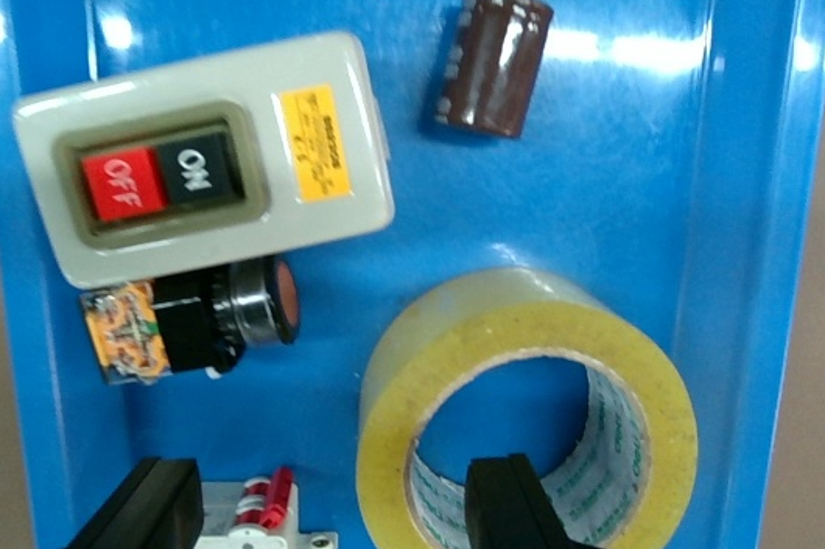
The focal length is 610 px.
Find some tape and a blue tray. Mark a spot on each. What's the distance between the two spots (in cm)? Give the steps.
Tape: pixel (621, 489), depth ≈ 20.6 cm
Blue tray: pixel (652, 184), depth ≈ 22.1 cm
Gap in the image plane ≈ 10.8 cm
Depth gap = 22.1 - 20.6 = 1.5 cm
Total distance = sqrt(gap in the image plane^2 + depth gap^2) = sqrt(10.8^2 + 1.5^2) = 10.9 cm
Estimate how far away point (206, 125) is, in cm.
16.5
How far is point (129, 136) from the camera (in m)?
0.16
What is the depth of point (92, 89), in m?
0.16
